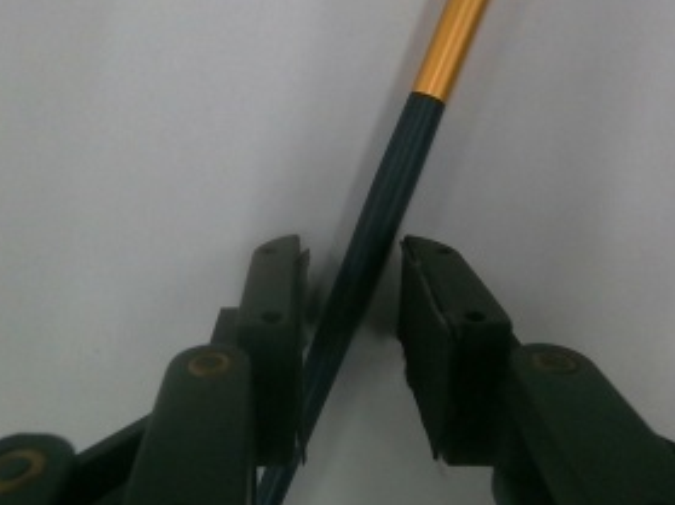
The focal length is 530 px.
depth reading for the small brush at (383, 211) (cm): 10
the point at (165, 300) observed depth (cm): 11
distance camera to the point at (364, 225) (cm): 10
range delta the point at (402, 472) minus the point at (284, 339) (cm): 4
